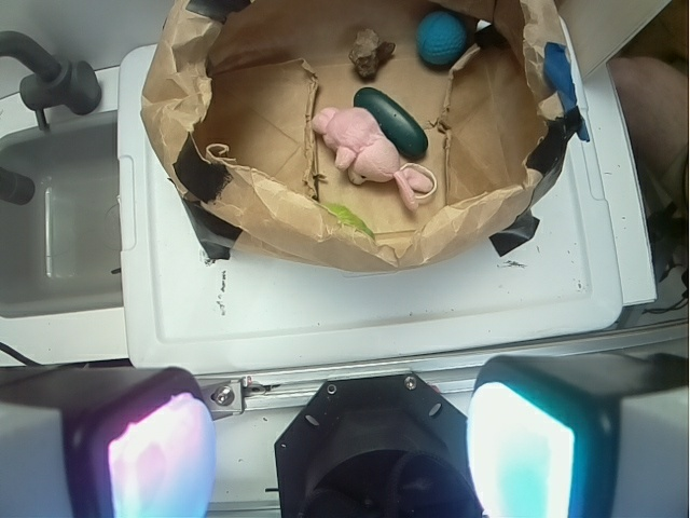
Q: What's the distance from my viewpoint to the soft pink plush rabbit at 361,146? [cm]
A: 26.3 centimeters
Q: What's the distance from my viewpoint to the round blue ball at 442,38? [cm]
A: 27.1 centimeters
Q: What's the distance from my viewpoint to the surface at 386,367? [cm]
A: 28.0 centimeters
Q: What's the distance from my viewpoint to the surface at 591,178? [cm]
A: 28.7 centimeters
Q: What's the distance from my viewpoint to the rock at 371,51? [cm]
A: 27.8 centimeters
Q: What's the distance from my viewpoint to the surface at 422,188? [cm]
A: 27.6 centimeters
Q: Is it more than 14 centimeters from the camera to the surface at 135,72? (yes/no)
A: yes
